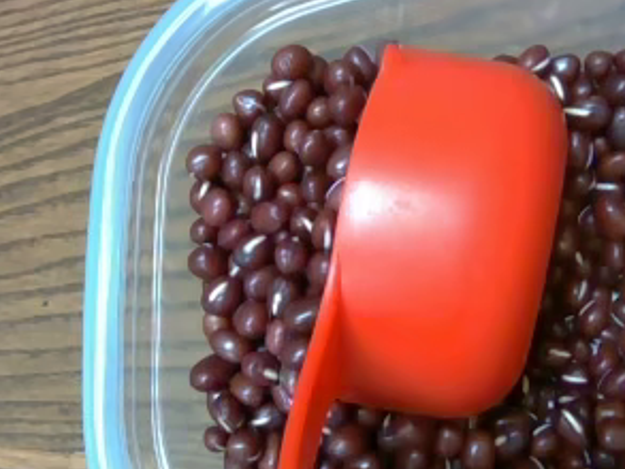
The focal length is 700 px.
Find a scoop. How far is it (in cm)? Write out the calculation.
Position in the image: (423, 333)
Edges: (323, 297), (528, 346)
Span in pixels = sqrt((528 - 323)**2 + (346 - 297)**2) = 211 px
Actual span ~ 3.3 cm
Depth = focal length * actual span / span in pixels = 700 * 3.3 / 211 = 10.9 cm
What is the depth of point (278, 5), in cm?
11.4
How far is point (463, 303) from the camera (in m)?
0.099
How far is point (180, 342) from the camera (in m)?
0.166
